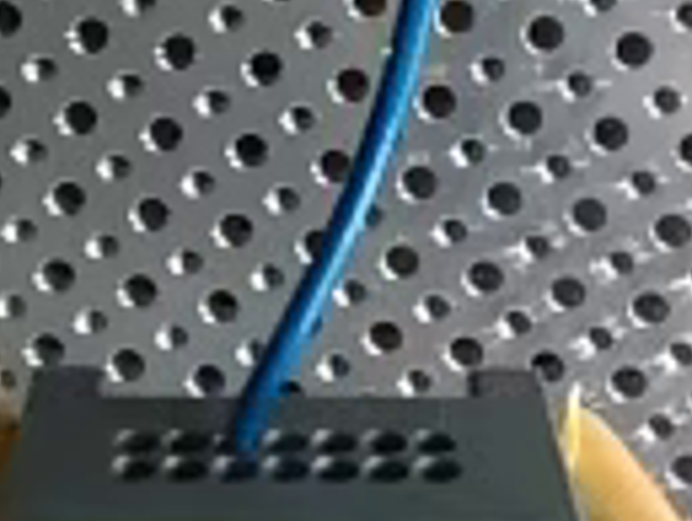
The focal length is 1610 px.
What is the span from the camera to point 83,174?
373mm

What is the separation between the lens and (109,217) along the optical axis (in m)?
0.377

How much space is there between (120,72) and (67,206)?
3.8 centimetres

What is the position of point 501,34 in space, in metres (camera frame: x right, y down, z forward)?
(0.035, -0.050, 0.361)

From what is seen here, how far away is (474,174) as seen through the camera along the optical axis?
0.374 meters

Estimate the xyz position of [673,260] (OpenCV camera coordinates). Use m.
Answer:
(0.076, 0.000, 0.382)

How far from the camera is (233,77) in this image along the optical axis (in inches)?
14.36

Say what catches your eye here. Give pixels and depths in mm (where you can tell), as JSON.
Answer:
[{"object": "black connector", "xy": [276, 480], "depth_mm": 115}, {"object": "blue cable", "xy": [383, 126]}]

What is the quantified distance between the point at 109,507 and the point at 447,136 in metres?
0.264

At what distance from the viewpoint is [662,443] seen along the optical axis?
15.75 inches

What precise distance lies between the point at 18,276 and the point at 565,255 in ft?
0.426

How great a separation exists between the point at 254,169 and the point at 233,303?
3.8 centimetres

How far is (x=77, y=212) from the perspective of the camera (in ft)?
1.234

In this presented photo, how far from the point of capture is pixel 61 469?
0.379 ft

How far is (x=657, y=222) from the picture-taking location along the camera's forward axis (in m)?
0.379
